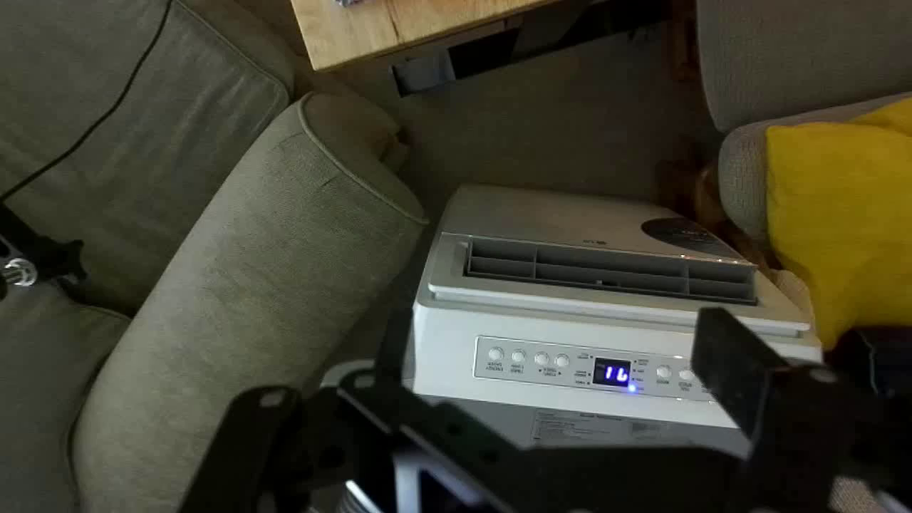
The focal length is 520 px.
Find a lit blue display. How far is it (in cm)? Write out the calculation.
Location: (612, 372)
Endpoints: (593, 371), (630, 374)
Size in pixels = sqrt((630 - 593)^2 + (374 - 371)^2) = 37 px
True size: about 4.1 cm
Distance from the camera = focal length * true size / size in pixels = 520 * 4.1 / 37 = 57.6 cm
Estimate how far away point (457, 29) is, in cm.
56.8
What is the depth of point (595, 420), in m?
0.61
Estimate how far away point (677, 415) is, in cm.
57.8
